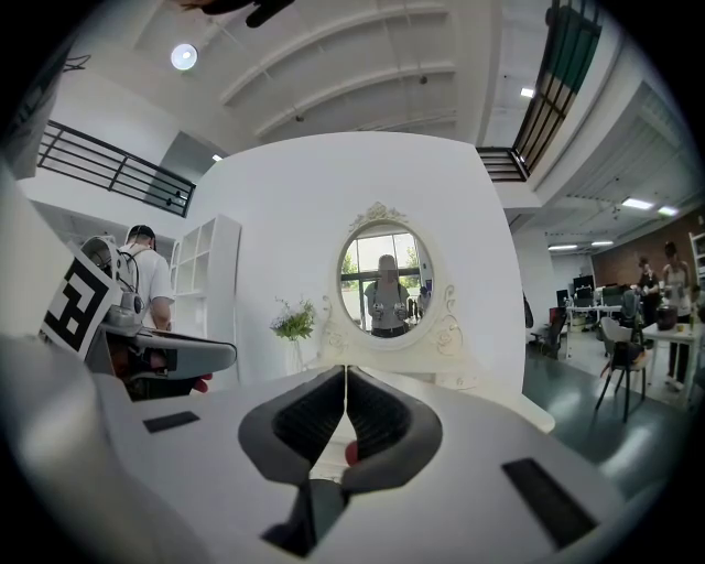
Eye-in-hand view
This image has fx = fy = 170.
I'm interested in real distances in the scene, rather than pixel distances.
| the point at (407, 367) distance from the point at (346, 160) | 48 inches |
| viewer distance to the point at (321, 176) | 37 inches |
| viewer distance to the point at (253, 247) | 41 inches |
